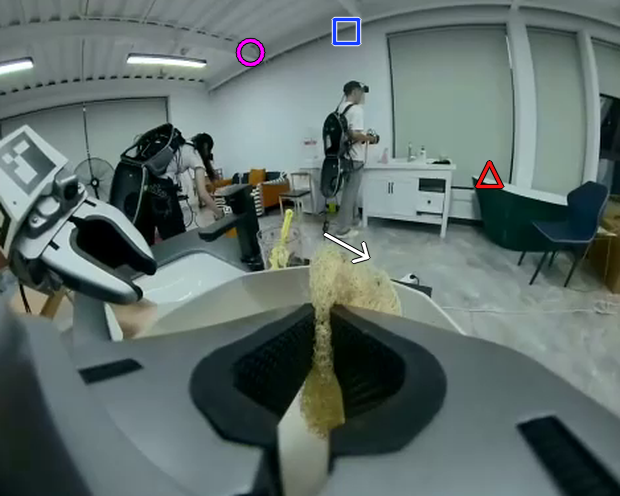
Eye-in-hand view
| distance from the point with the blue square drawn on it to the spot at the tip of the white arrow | 3.12 metres |
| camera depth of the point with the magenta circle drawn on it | 2.28 metres |
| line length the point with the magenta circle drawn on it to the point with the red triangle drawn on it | 4.08 metres |
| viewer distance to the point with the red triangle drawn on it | 1.83 metres |
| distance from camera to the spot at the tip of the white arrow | 1.89 metres |
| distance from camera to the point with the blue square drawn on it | 1.78 metres |
